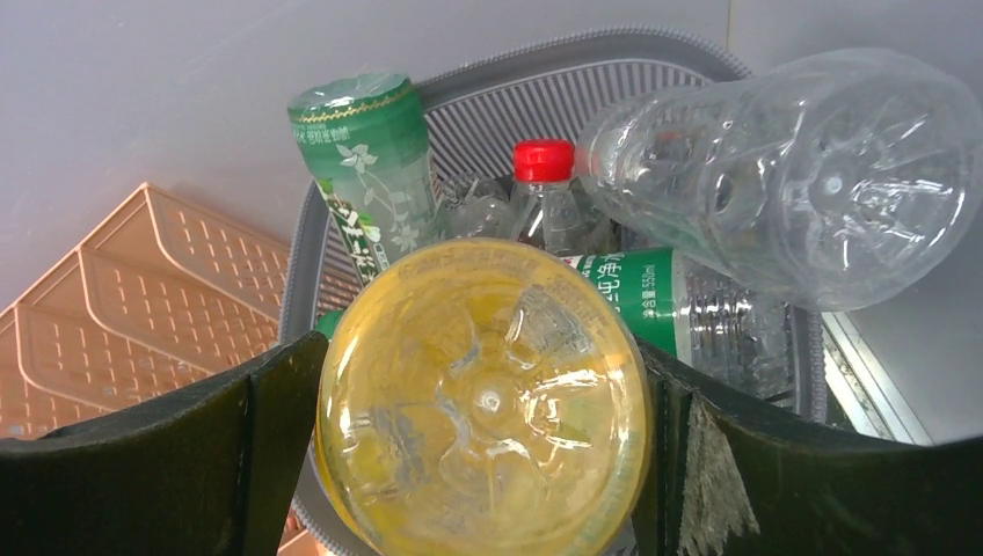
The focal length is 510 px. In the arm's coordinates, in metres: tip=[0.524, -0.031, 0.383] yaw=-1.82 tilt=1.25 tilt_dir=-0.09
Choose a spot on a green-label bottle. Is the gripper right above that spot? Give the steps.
Green-label bottle: at (365, 162)
Where the gripper would land: (463, 340)
Offset right in the picture: about -0.067 m
Offset up in the picture: about 0.097 m
Picture right, in the arm's axes = (cos(yaw), sin(yaw)) = (cos(-1.82), sin(-1.82)) = (-0.247, -0.969)
Picture up, in the arm's axes = (-sin(yaw), cos(yaw)) = (0.969, -0.247)
Move = offset right * picture right + offset up * picture up = -0.067 * (-0.247, -0.969) + 0.097 * (0.969, -0.247) = (0.111, 0.041) m
Goal = tip + move = (0.524, -0.031) + (0.111, 0.041) = (0.635, 0.010) m
Length of the move = sqrt(0.111^2 + 0.041^2) = 0.118 m
Lined up (within 0.02 m)? 0.118 >= 0.02, so no
